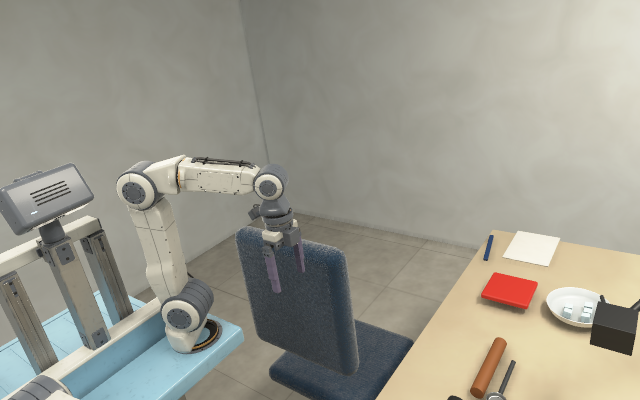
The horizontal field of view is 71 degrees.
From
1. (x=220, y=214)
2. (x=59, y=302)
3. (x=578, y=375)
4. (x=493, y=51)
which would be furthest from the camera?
(x=220, y=214)

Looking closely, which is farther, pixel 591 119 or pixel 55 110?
pixel 55 110

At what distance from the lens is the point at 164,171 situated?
3.121 feet

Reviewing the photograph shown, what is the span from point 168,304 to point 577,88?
270.9 centimetres

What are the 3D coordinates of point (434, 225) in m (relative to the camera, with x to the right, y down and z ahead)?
(0.952, 0.212, 3.729)

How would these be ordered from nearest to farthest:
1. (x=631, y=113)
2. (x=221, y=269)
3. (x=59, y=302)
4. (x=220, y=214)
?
(x=631, y=113), (x=59, y=302), (x=221, y=269), (x=220, y=214)

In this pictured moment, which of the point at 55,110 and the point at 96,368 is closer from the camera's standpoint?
the point at 96,368

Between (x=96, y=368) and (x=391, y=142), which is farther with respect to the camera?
(x=391, y=142)

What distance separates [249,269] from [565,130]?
2299mm

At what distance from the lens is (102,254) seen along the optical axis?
1090mm

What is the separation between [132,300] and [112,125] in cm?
217.5

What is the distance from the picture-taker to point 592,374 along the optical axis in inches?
57.63

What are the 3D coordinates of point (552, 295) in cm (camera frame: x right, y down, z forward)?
(92.4, 38.0, 178.4)

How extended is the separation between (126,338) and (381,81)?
285.4 centimetres

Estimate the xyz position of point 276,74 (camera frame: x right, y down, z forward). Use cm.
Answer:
(-39.5, -114.0, 407.4)

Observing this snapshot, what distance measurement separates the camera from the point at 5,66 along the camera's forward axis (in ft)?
8.780

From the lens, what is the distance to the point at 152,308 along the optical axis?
1.174m

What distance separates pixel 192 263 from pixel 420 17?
107.13 inches

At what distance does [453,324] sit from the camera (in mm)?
1762

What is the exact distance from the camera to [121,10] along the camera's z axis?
3190 millimetres

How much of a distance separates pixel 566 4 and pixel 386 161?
165.9cm

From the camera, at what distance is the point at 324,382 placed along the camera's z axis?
71.80 inches

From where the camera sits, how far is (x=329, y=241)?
401.5cm
